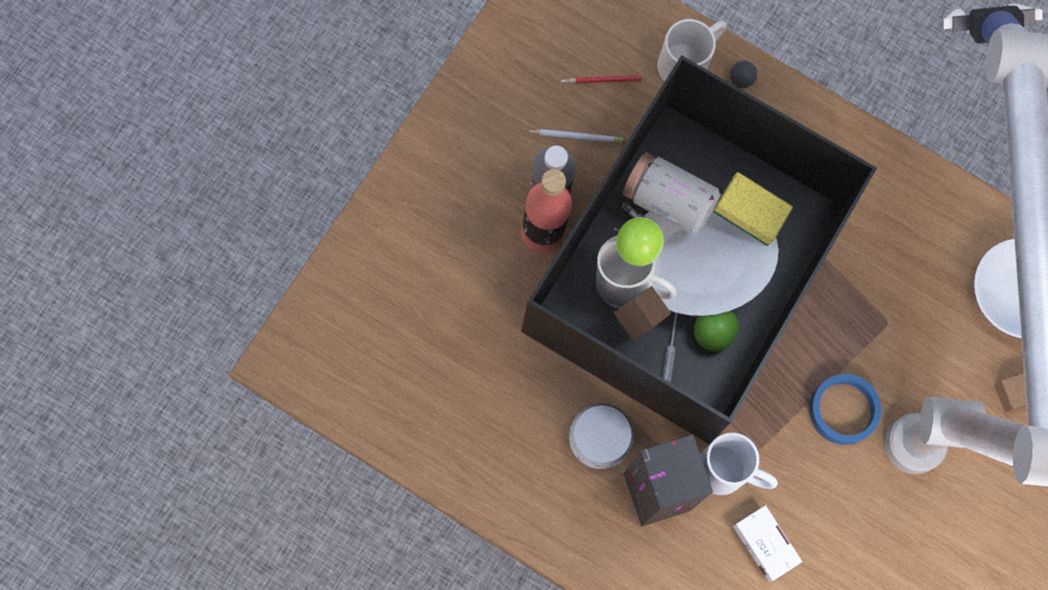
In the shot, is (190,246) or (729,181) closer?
(729,181)

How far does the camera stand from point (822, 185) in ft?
7.571

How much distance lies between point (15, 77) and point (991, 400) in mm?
1992

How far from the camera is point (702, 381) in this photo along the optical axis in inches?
88.99

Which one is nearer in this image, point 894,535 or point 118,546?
point 894,535

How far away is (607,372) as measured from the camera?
2.198 metres

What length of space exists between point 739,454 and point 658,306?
0.241m

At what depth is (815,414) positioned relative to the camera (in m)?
2.235

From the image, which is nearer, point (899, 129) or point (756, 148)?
point (756, 148)

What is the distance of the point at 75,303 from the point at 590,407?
132.5cm

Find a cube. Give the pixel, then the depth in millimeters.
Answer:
(642, 313), 2139 millimeters

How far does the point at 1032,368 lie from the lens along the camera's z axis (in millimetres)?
1739

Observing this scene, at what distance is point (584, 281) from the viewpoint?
7.504 ft

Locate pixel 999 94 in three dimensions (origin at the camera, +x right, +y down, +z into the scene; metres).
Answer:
(0.964, -0.406, 3.338)

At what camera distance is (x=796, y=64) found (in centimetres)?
333.1

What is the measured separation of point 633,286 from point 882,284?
0.391m

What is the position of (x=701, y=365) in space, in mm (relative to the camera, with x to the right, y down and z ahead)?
(244, 98, 2266)

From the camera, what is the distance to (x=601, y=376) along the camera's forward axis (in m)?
2.238
